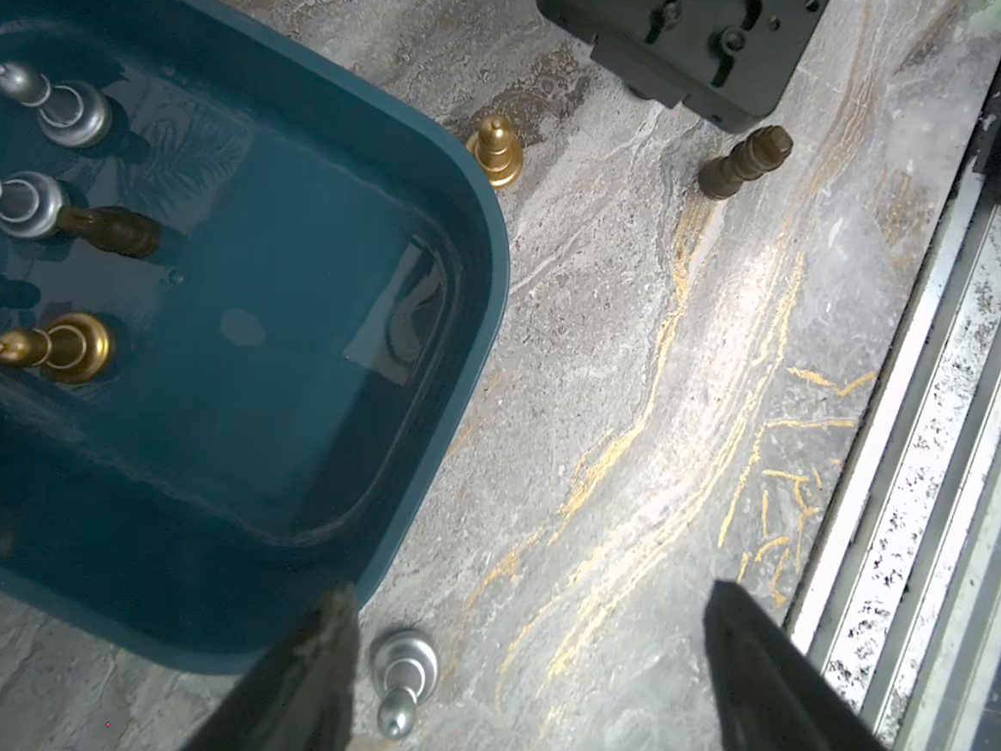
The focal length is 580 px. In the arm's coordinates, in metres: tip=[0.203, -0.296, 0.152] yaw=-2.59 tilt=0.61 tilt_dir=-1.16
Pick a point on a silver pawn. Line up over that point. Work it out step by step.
Silver pawn: pixel (72, 107)
Spot straight below the gripper: (504, 472)
Offset right in the image: about -0.162 m
Offset up in the image: about 0.129 m
Image right, in the arm's axes = (cos(yaw), sin(yaw)) = (cos(-2.59), sin(-2.59)) = (-0.852, -0.524)
Image up, in the arm's axes = (-sin(yaw), cos(yaw)) = (0.524, -0.852)
Move = offset right * image right + offset up * image up = -0.162 * (-0.852, -0.524) + 0.129 * (0.524, -0.852) = (0.206, -0.025) m
Goal = tip + move = (0.203, -0.296) + (0.206, -0.025) = (0.409, -0.321) m
Distance to move = sqrt(0.206^2 + (-0.025)^2) = 0.208 m
Lined up before the move (within 0.02 m)? 0.208 >= 0.02, so no
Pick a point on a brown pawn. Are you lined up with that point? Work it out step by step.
Brown pawn: pixel (758, 153)
Spot straight below the gripper: (504, 472)
Offset right in the image: about 0.089 m
Offset up in the image: about 0.111 m
Image right, in the arm's axes = (cos(yaw), sin(yaw)) = (cos(-2.59), sin(-2.59)) = (-0.852, -0.524)
Image up, in the arm's axes = (-sin(yaw), cos(yaw)) = (0.524, -0.852)
Move = offset right * image right + offset up * image up = 0.089 * (-0.852, -0.524) + 0.111 * (0.524, -0.852) = (-0.018, -0.141) m
Goal = tip + move = (0.203, -0.296) + (-0.018, -0.141) = (0.185, -0.437) m
Distance to move = sqrt((-0.018)^2 + (-0.141)^2) = 0.142 m
Lined up (within 0.02 m)? 0.142 >= 0.02, so no
